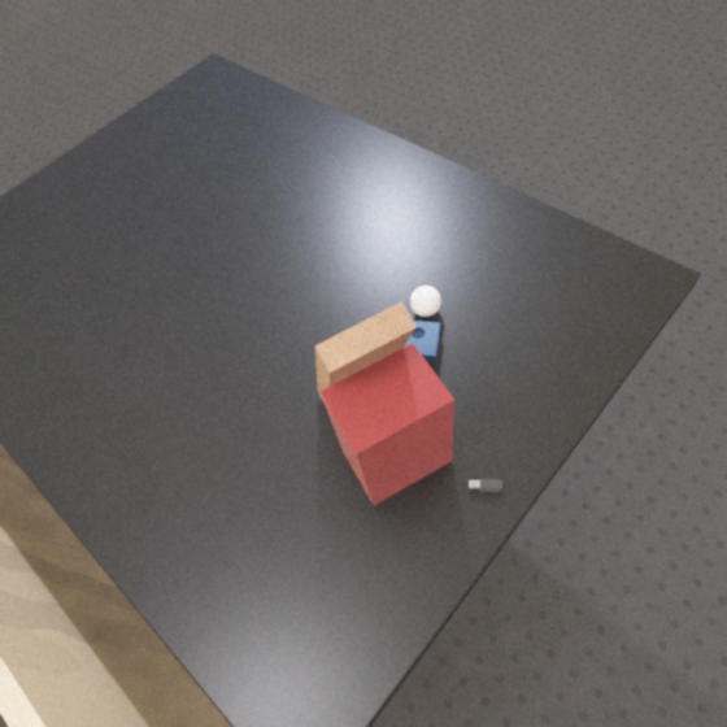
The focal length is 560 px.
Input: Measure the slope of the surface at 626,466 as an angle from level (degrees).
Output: 0
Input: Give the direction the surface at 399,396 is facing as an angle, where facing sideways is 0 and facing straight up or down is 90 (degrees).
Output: 90
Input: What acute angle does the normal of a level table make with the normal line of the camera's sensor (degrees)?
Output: 32
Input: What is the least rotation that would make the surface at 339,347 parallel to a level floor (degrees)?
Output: 23
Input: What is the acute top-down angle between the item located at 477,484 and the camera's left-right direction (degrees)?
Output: 4
